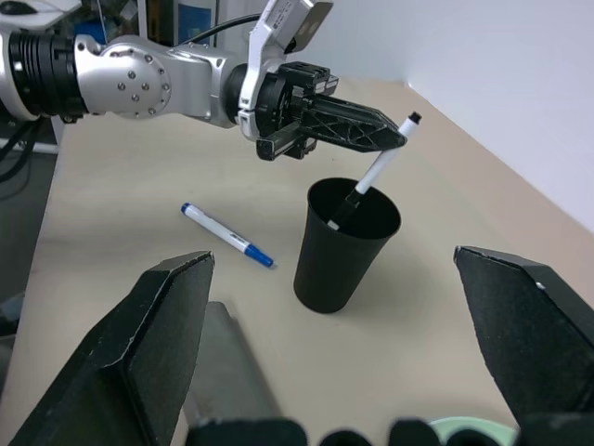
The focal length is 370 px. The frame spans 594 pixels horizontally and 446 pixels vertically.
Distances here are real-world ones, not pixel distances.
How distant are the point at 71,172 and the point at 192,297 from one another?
0.422 metres

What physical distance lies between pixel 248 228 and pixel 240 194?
0.190ft

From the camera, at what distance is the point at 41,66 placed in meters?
0.249

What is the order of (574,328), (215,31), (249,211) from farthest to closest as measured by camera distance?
(249,211) → (215,31) → (574,328)

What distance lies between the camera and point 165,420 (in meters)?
0.070

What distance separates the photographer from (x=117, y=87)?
0.861ft

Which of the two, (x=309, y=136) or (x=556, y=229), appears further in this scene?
(x=556, y=229)

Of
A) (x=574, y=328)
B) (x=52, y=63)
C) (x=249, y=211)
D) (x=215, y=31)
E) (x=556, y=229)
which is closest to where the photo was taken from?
(x=574, y=328)

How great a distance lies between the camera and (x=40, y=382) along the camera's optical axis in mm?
262

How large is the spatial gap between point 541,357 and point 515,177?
0.689 metres

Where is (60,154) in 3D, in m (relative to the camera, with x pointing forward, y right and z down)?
(0.446, -0.286, -0.086)

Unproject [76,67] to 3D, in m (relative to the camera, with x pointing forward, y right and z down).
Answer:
(0.253, -0.151, -0.110)

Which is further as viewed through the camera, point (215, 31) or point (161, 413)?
point (215, 31)

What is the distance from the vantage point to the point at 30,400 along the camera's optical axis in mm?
252

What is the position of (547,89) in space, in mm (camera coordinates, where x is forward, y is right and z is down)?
(635, 452, -238)

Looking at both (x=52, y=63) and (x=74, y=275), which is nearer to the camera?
(x=52, y=63)

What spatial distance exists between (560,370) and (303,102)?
22.8 centimetres

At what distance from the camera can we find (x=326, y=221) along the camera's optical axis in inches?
12.94

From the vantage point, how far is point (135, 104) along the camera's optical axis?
272mm

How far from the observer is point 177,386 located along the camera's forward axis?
0.252 ft

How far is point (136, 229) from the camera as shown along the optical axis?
0.381m

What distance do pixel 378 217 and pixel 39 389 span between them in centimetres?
29.4
